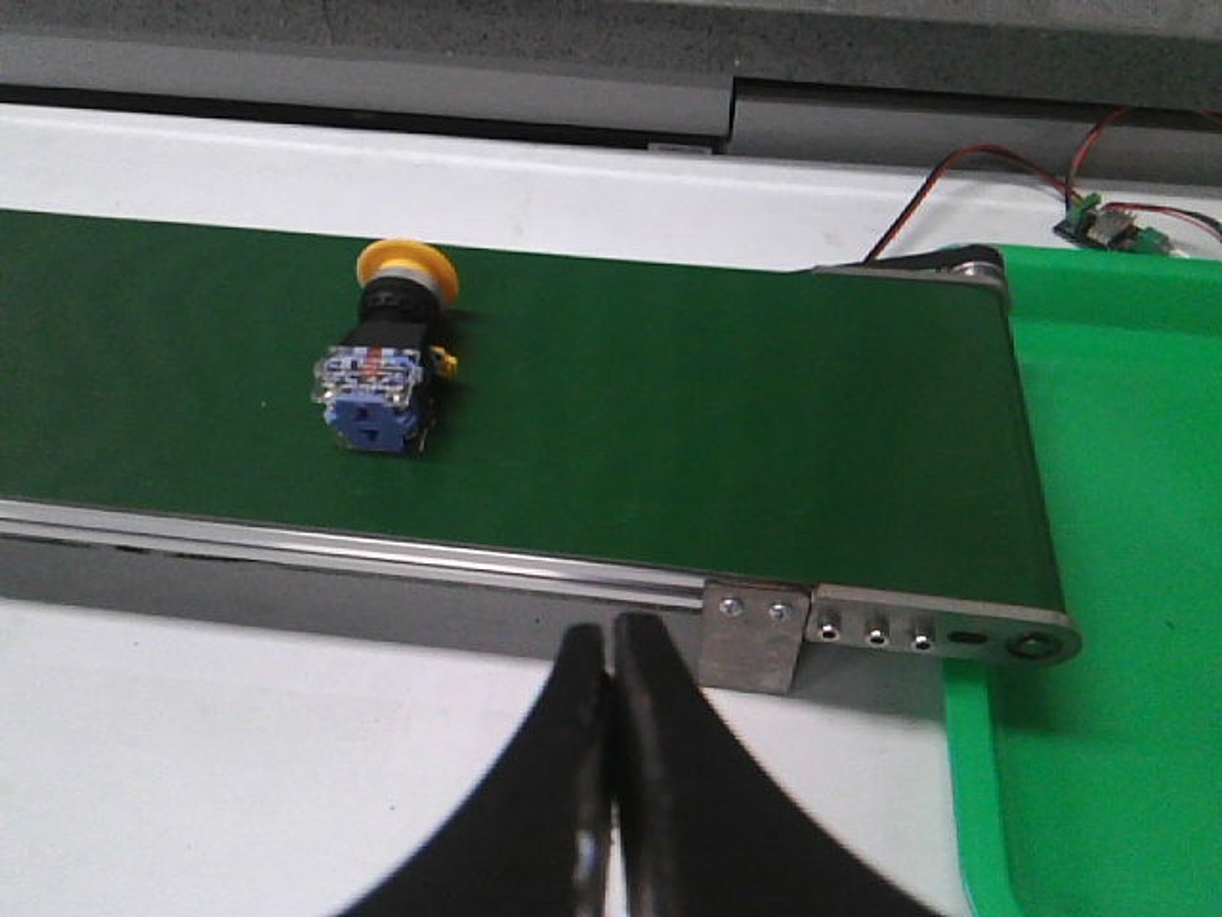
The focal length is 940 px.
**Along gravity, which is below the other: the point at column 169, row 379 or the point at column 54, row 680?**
the point at column 54, row 680

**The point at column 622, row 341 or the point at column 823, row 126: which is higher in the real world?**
the point at column 622, row 341

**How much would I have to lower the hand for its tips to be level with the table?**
roughly 8.4 in

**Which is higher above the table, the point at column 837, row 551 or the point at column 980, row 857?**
the point at column 837, row 551

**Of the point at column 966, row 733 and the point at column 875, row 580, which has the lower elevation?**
the point at column 966, row 733

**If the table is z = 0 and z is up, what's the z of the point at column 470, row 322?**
roughly 2.7 in

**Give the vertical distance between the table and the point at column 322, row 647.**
roughly 0.0 in

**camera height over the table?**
roughly 12.8 in

